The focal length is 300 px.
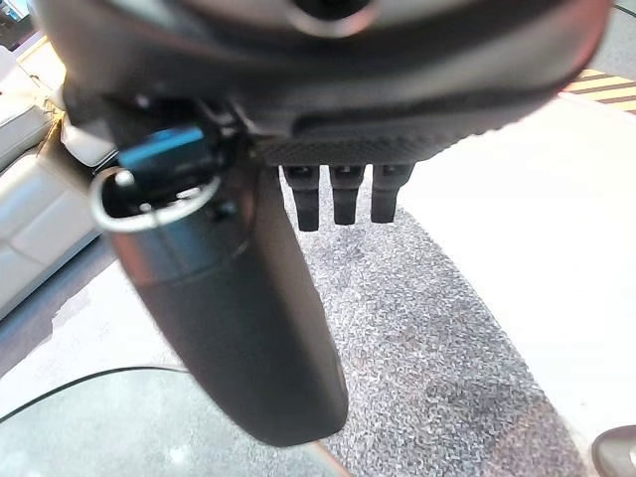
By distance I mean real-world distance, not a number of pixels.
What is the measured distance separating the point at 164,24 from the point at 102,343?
0.924 m

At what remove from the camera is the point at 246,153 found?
0.059 meters

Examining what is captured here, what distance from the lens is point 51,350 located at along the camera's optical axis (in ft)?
2.687

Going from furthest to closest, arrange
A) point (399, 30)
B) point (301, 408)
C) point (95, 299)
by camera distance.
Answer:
point (95, 299)
point (301, 408)
point (399, 30)

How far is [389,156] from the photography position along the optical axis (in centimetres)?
7.3

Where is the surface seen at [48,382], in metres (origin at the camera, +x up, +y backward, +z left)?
(-0.352, -0.755, 0.692)

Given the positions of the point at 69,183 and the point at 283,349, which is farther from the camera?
the point at 69,183

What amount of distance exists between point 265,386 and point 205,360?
1.4 centimetres

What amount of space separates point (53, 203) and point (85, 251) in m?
0.198

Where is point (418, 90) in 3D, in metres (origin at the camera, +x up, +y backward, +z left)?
(0.028, -0.054, -0.018)

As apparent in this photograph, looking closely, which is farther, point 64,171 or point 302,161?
point 64,171

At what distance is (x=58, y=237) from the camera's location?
0.951m

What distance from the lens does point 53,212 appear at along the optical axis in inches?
35.95

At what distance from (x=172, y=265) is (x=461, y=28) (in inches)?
2.45

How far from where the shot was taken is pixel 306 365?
0.068 m

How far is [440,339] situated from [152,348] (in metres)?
0.616

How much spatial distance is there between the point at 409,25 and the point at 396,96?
1.1 centimetres

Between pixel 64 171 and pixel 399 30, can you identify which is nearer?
pixel 399 30

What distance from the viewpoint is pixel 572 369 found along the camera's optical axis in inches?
11.59

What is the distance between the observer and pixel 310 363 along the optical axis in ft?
0.227

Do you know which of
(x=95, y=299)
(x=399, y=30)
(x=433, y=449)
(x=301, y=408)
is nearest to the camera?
(x=399, y=30)

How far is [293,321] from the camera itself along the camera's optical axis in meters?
0.064

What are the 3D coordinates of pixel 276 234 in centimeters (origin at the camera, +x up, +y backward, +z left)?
(0.3, -6.2, 0.8)
